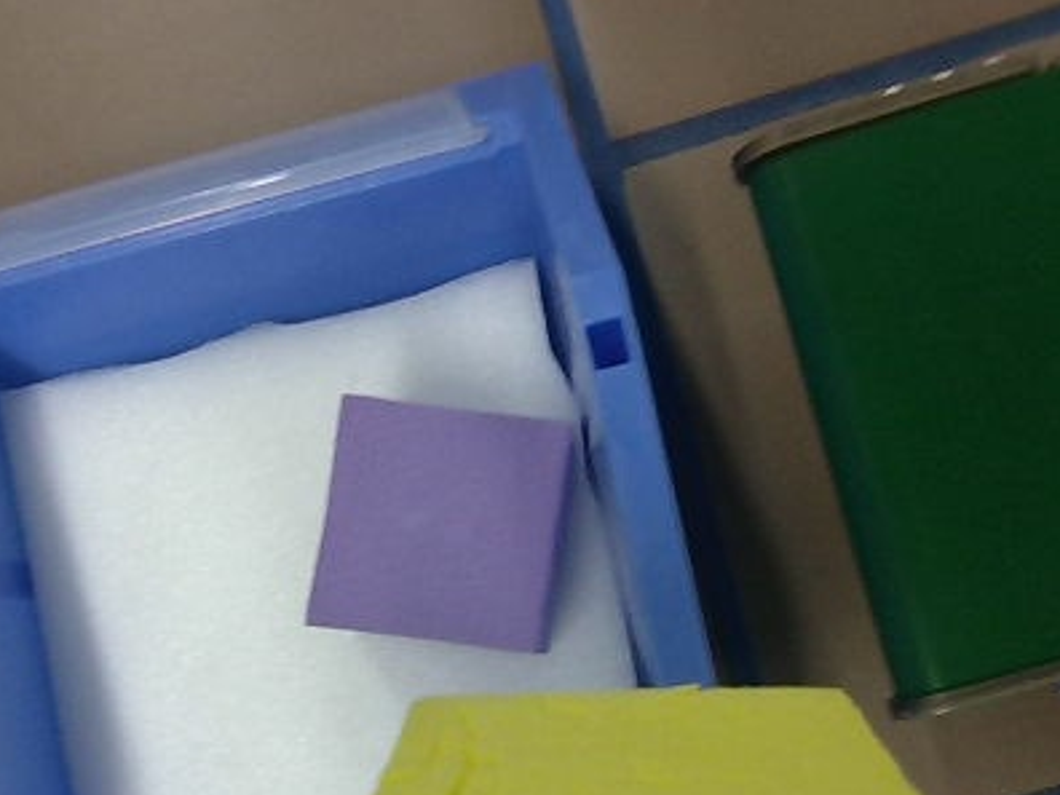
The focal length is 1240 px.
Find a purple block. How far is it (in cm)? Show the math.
Location: (443, 528)
Opposite edges: (327, 509), (561, 539)
Span in the image = √((561 − 327)² + (539 − 509)²) = 236 px
Real span ≈ 6.0 cm
Distance = focal length × real span / span in the image = 1240 × 6.0 / 236 = 31.5 cm
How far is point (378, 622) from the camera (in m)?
0.314
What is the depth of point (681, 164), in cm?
40.8
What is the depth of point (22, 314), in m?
0.362
